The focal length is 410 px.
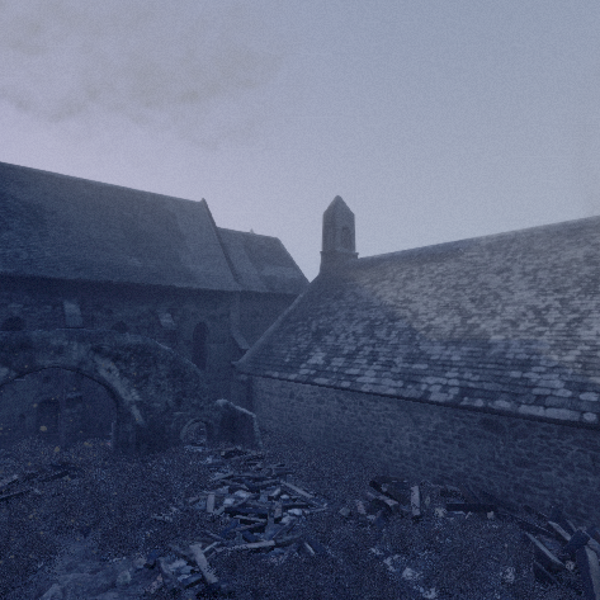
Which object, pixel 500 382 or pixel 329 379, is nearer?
pixel 500 382

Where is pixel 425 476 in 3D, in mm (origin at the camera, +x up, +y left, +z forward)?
(-5455, -3804, 12974)

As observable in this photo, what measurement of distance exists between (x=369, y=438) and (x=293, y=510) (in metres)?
4.54

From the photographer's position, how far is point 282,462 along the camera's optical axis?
14.4 meters

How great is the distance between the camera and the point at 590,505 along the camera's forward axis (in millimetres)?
9951

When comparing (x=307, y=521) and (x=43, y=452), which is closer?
(x=307, y=521)

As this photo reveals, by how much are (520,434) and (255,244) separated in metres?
20.4

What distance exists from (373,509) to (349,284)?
41.1 ft

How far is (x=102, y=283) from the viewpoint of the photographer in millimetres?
18068

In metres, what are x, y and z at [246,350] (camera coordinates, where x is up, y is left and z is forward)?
(-2.75, 2.95, 21.69)

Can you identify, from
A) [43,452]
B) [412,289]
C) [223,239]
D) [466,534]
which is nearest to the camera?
[466,534]

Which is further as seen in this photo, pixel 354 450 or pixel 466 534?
pixel 354 450

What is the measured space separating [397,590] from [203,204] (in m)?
23.7

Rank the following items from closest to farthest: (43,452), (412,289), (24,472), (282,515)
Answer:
(282,515), (24,472), (43,452), (412,289)

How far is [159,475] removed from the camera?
12.3 m

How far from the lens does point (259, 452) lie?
14.7 metres

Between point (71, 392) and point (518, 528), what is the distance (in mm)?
15674

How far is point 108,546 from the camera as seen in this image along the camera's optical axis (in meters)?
8.38

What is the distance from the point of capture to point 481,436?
11808mm

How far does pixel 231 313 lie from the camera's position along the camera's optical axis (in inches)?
891

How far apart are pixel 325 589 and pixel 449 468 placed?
643cm

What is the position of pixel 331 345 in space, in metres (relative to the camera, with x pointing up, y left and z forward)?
(-2.02, -1.31, 18.07)

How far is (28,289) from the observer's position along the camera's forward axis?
16.1 meters
